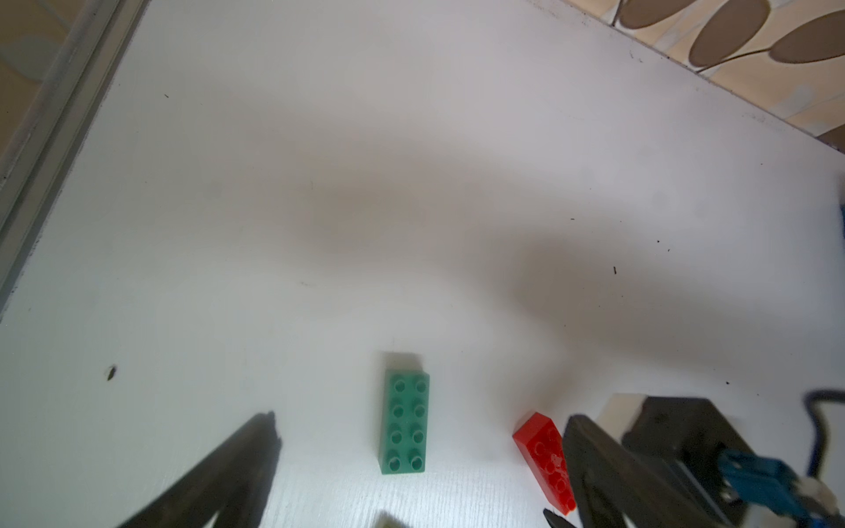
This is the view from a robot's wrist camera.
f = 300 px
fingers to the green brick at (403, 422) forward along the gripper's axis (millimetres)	80
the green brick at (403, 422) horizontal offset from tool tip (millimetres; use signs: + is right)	-13
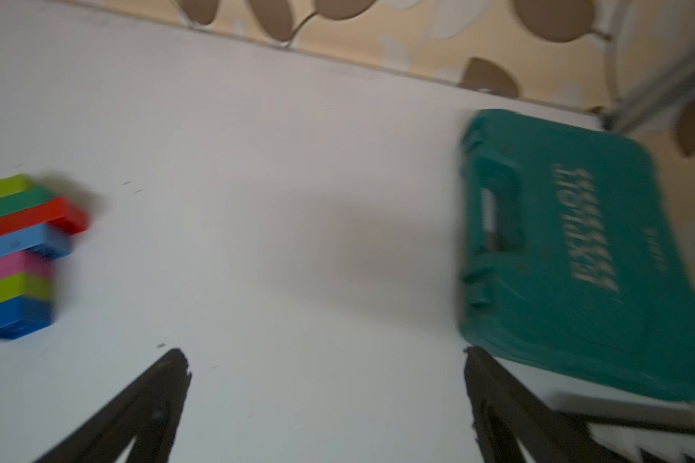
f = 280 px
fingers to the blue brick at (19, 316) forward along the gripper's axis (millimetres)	98
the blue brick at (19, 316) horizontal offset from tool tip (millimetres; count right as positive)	-238
